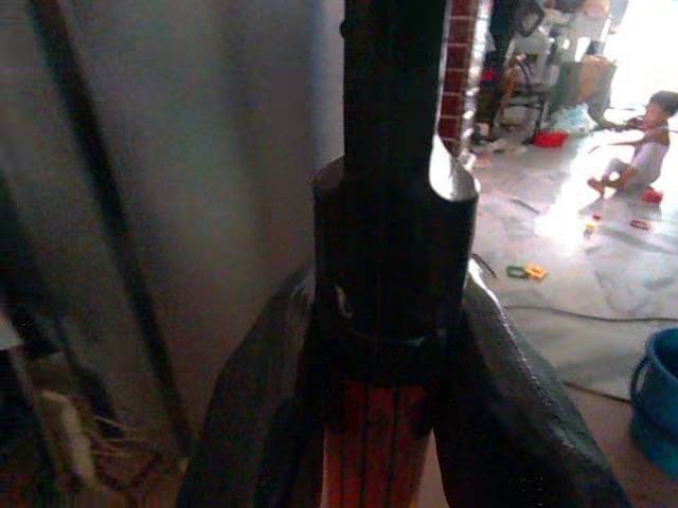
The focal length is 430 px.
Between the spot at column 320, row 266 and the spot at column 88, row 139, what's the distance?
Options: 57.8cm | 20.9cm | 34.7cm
57.8cm
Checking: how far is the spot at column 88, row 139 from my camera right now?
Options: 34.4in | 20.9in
20.9in
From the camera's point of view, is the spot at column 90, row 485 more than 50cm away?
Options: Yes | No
Yes
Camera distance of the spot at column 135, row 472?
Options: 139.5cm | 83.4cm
83.4cm
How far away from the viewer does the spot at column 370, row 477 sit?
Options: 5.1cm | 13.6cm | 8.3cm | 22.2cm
8.3cm
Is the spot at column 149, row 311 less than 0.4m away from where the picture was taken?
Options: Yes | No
No
